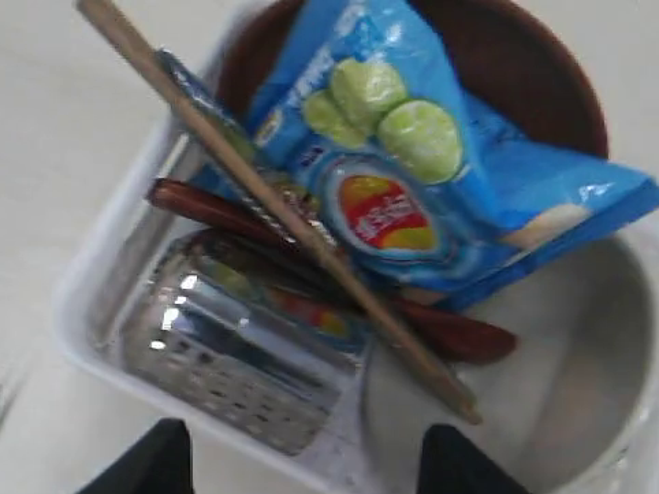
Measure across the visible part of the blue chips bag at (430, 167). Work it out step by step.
True size ≈ 10.7 cm
Edge pixels: (279, 60), (554, 256)
Size in pixels = √((554 − 279)² + (256 − 60)²) = 338 px
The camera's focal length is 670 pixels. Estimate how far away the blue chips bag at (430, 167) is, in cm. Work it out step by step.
Distance = focal length × true size / size in pixels = 670 × 10.7 / 338 = 21.2 cm
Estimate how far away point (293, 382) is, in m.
0.248
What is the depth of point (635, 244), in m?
0.242
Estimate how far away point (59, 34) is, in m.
0.311
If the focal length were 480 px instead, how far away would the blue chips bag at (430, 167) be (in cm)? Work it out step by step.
Distance = focal length × true size / size in pixels = 480 × 10.7 / 338 = 15.2 cm
